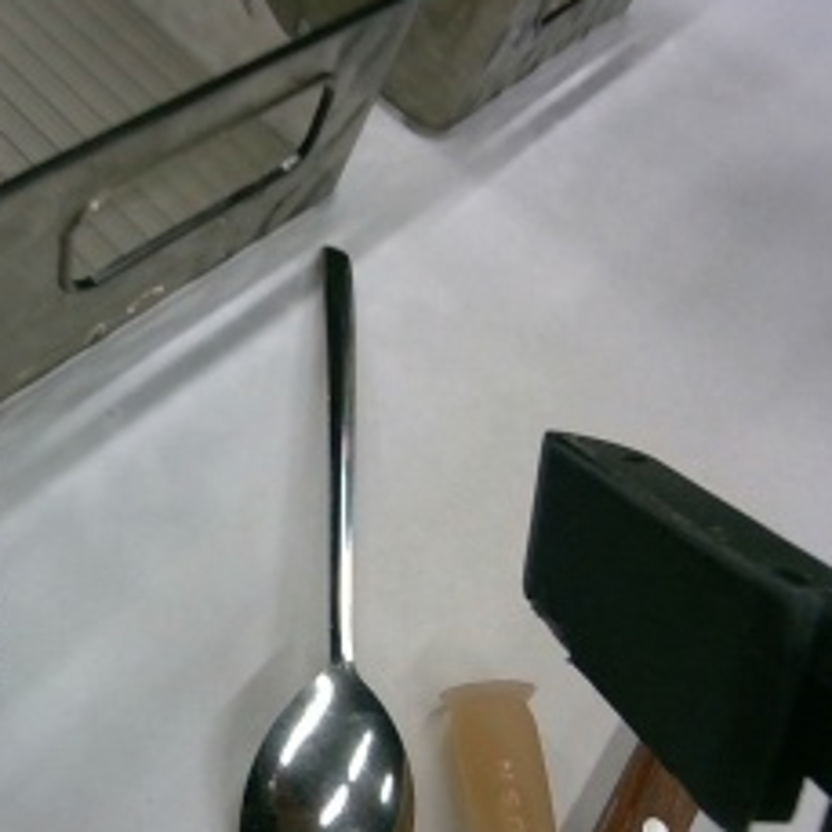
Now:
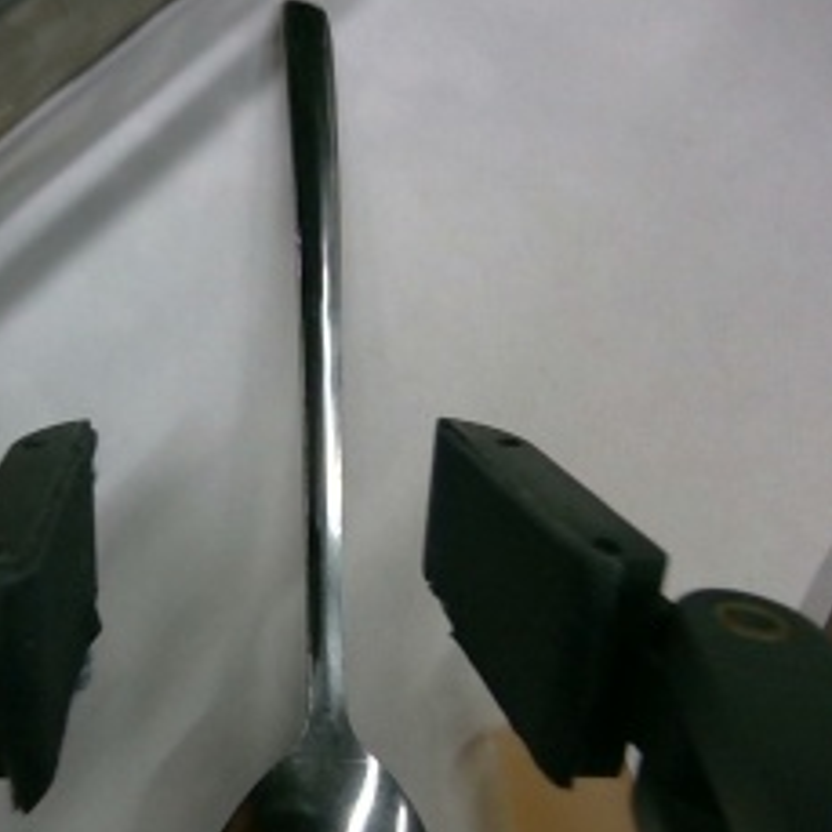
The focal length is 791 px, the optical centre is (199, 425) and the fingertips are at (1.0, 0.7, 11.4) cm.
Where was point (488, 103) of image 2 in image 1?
[449, 316]
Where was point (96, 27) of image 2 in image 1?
[213, 250]
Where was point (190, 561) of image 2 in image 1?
[252, 574]
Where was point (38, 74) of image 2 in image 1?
[181, 273]
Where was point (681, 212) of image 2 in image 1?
[574, 394]
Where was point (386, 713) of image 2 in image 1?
[379, 684]
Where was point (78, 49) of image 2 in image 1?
[201, 262]
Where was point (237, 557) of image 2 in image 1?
[285, 576]
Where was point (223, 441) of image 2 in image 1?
[275, 504]
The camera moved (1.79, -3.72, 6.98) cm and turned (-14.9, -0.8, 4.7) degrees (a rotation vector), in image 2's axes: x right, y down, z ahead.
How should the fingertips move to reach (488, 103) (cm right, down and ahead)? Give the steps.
Same point in image 1: (449, 316)
Lens distortion: small, but the shift is too small to rely on once the turn is undone
Depth ≈ 15.5 cm
Right of the camera = (x − centre x) × depth / focal length = (488 − 199) × 15.5 / 791 = 5.7 cm
Down from the camera = (y − centre y) × depth / focal length = (103 − 425) × 15.5 / 791 = -6.3 cm
Offset = (right, down, depth) − fingertips = (5.7, -6.3, 15.5) − (1.0, 0.7, 11.4) = (4.7, -7.0, 4.1) cm
Is that point where the fingertips would close? no
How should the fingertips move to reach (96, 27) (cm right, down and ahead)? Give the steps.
Same point in image 1: (213, 250)
Lens distortion: small
Without the rotation = (213, 250) rotated by (14.9, 0.8, -4.7) degrees = (201, 14)
Parallax in x = 201 − 96 = 105 px
Pixels from centre = 201 − 199 = 2 px
Depth = (focal length × move right − pixels from centre × move ahead) / parallax = (791 × 1.79 − 2 × 6.98) / 105 = (1415.89 − 13.96) / 105 = 1401.93 / 105 = 13.4 cm
Right of the camera = (x − centre x) × depth / focal length = (96 − 199) × 13.4 / 791 = -1.7 cm
Down from the camera = (y − centre y) × depth / focal length = (27 − 425) × 13.4 / 791 = -6.7 cm
Offset = (right, down, depth) − fingertips = (-1.7, -6.7, 13.4) − (1.0, 0.7, 11.4) = (-2.7, -7.4, 2.0) cm
Is that point where the fingertips would close? no
